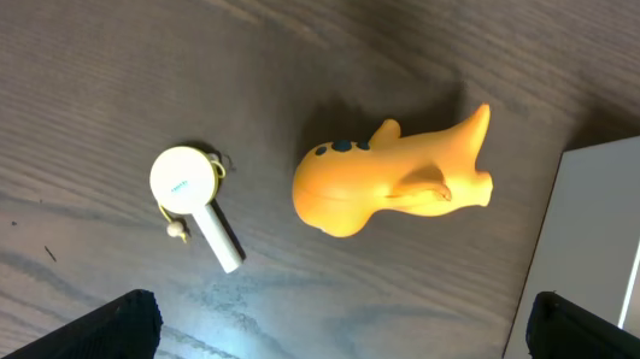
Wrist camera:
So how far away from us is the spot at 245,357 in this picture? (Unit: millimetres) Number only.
304
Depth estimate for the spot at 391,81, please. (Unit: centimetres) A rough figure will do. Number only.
33
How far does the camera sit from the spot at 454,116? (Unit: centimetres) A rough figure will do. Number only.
33
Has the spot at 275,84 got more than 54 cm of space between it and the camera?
no
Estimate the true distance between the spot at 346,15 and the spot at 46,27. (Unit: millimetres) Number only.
238
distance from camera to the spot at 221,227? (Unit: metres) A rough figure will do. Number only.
0.30
